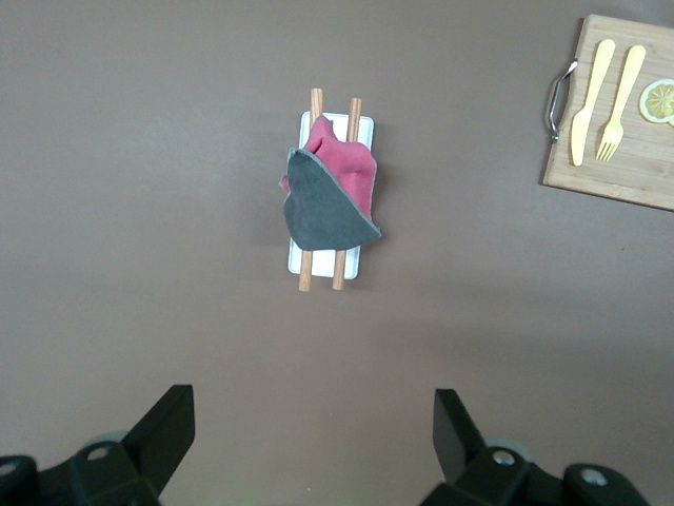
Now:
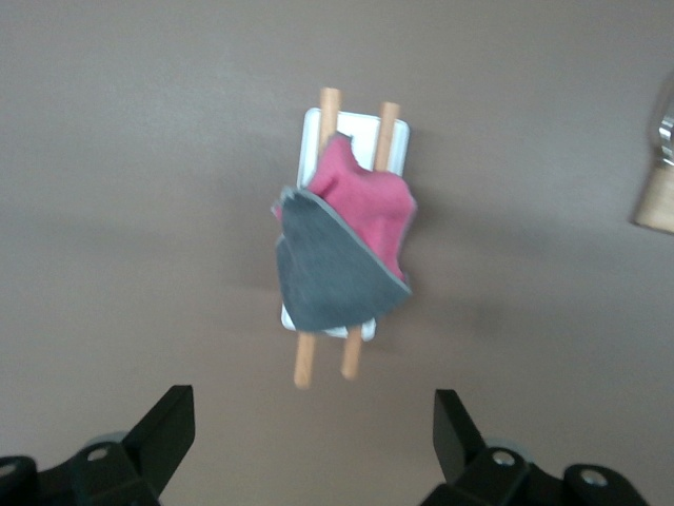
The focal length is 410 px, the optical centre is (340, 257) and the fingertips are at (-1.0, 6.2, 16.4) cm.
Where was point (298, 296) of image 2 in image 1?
[300, 224]
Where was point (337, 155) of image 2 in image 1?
[322, 127]
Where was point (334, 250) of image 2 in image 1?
[323, 190]
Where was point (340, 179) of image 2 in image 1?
[324, 140]
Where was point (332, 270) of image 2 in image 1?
[322, 204]
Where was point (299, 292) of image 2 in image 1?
[300, 221]
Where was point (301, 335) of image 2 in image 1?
[303, 252]
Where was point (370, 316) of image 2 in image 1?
[350, 244]
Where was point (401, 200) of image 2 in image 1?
[367, 160]
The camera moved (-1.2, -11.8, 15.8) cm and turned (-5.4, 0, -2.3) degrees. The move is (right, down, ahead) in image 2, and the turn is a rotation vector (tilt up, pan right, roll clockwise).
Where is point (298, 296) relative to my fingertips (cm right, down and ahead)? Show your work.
Match in image 1: (300, 224)
Lens distortion: small
Corrected for the turn = (300, 224) rotated by (5.4, 0, 2.3) degrees = (302, 183)
Shift in y = 183 − 296 = -113 px
Pixels from centre = 183 − 257 = -74 px
Depth = (focal length × move down − pixels from centre × move ahead) ÷ shift = (410 × (-11.8) − (-74) × 15.8) ÷ (-113) = (-4838 − (-1169.2)) ÷ (-113) = -3668.8 ÷ (-113) = 32.5 cm
Right of the camera = (x − centre x) × depth ÷ focal length = (298 − 340) × 32.5 ÷ 410 = -3.3 cm
Down from the camera = (y − centre y) × depth ÷ focal length = (296 − 257) × 32.5 ÷ 410 = 3.1 cm
Offset = (right, down, depth) − fingertips = (-3.3, 3.1, 32.5) − (-1.0, 6.2, 16.4) = (-2.3, -3.1, 16.1) cm
Between the fingers? no
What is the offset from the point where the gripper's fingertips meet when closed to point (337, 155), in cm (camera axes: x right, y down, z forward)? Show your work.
Match in image 1: (322, 127)
Lens distortion: small
Corrected for the turn = (322, 127) rotated by (5.4, 0, 2.3) degrees = (328, 82)
Shift in y = 82 − 155 = -73 px
Pixels from centre = 82 − 257 = -175 px
Depth = (focal length × move down − pixels from centre × move ahead) ÷ shift = (410 × (-11.8) − (-175) × 15.8) ÷ (-73) = (-4838 − (-2765)) ÷ (-73) = -2073 ÷ (-73) = 28.4 cm
Right of the camera = (x − centre x) × depth ÷ focal length = (337 − 340) × 28.4 ÷ 410 = -0.2 cm
Down from the camera = (y − centre y) × depth ÷ focal length = (155 − 257) × 28.4 ÷ 410 = -7.1 cm
Offset = (right, down, depth) − fingertips = (-0.2, -7.1, 28.4) − (-1.0, 6.2, 16.4) = (0.8, -13.3, 12.0) cm
Between the fingers? no
